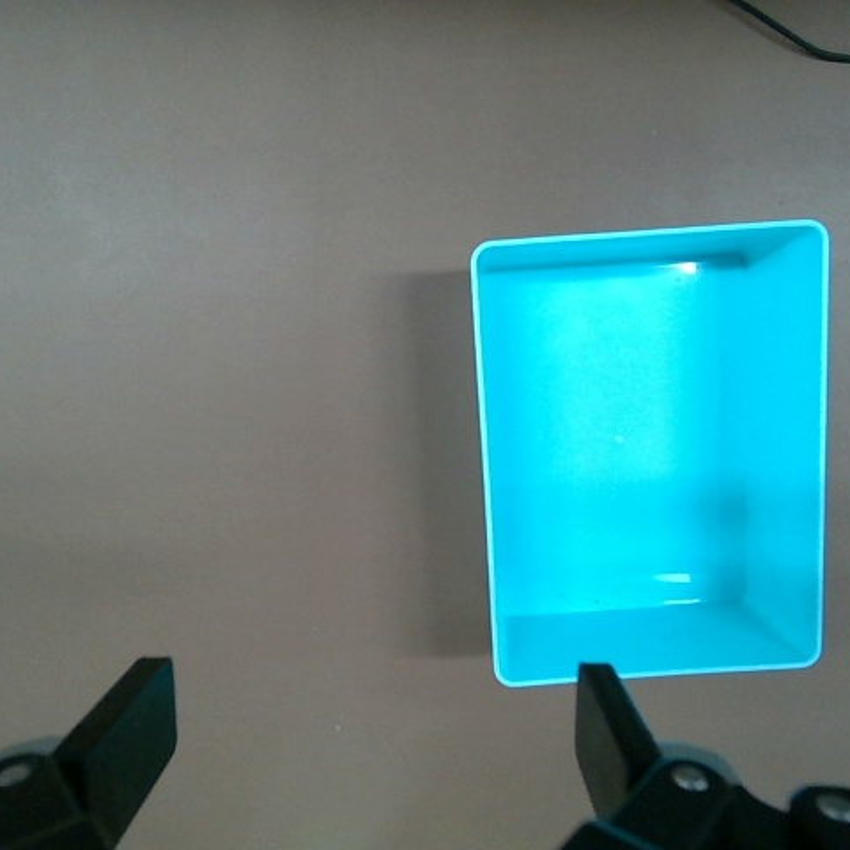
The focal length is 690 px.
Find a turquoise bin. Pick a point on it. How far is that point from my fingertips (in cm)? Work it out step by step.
Where the fingertips would meet: pixel (382, 677), depth ≈ 16.4 cm
Turquoise bin: pixel (654, 362), depth ≈ 56.9 cm
Ahead = object depth − fingertip depth = 56.9 − 16.4 = 40.5 cm
Right of the fingertips ≈ 19.9 cm
Down from the fingertips ≈ -11.4 cm
Straight-line distance = √(ahead² + right² + down²) = √(40.5² + 19.9² + (-11.4)²) = 46.5 cm
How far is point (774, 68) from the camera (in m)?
0.539
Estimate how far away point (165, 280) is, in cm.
56.4
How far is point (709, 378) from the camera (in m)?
0.570
